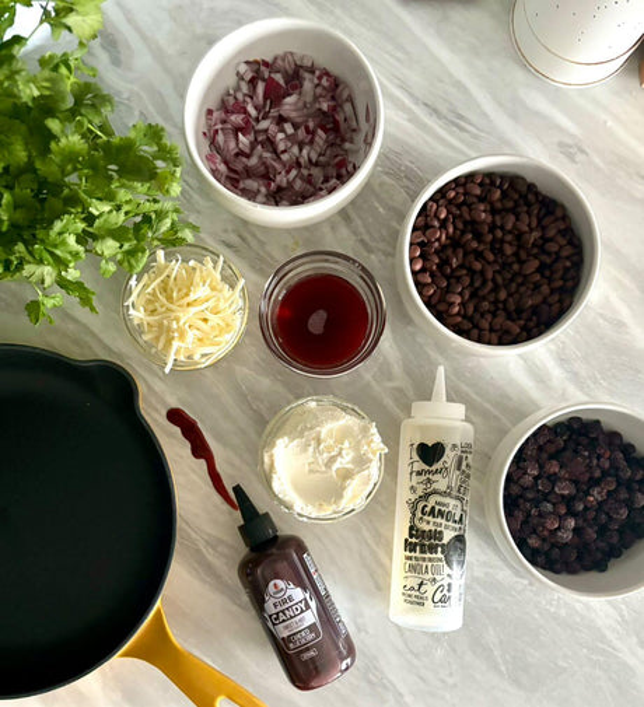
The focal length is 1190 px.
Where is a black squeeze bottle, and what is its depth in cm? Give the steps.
Location: (291, 601)
Opposite edges: (237, 486), (331, 681)
Size in the image = sqrt((331 - 237)**2 + (681 - 486)**2) = 216 px
True size ~ 15.8 cm
Distance = focal length * true size / size in the image = 1190 * 15.8 / 216 = 87.0 cm
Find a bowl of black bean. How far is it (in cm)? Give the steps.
Location: (499, 255)
Opposite edges: (408, 308), (587, 202)
Size in the image = sqrt((587 - 408)**2 + (308 - 202)**2) = 208 px
True size ~ 15.4 cm
Distance = focal length * true size / size in the image = 1190 * 15.4 / 208 = 88.1 cm
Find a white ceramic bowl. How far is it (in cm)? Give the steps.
Location: (270, 46)
Opposite edges: (251, 24), (329, 214)
Size in the image = sqrt((329 - 251)**2 + (214 - 24)**2) = 205 px
True size ~ 14.9 cm
Distance = focal length * true size / size in the image = 1190 * 14.9 / 205 = 86.5 cm
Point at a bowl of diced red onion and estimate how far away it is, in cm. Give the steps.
Location: (284, 122)
Opposite edges: (276, 18), (293, 226)
Size in the image = sqrt((293 - 276)**2 + (226 - 18)**2) = 209 px
True size ~ 15.3 cm
Distance = focal length * true size / size in the image = 1190 * 15.3 / 209 = 87.1 cm
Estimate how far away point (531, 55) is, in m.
0.900
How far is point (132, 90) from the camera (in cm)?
90.8
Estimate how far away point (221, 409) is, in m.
0.911
